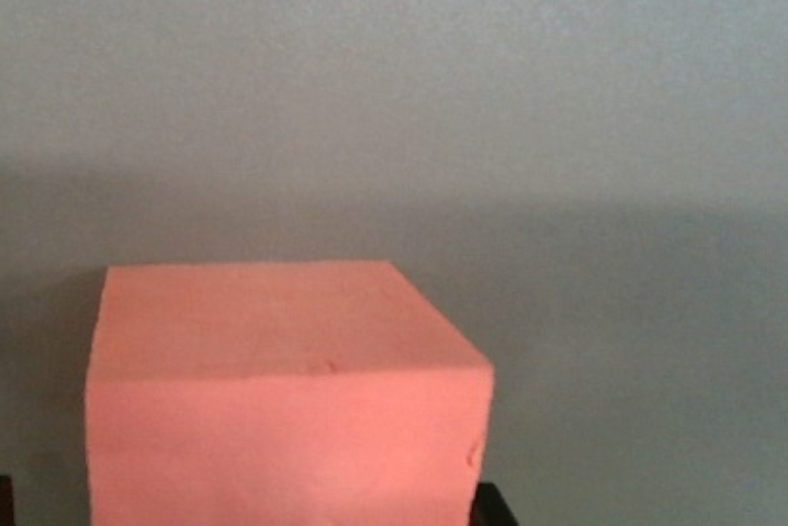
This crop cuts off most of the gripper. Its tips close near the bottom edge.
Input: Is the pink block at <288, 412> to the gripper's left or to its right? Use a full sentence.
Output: The pink block at <288, 412> is positioned to the gripper's right.
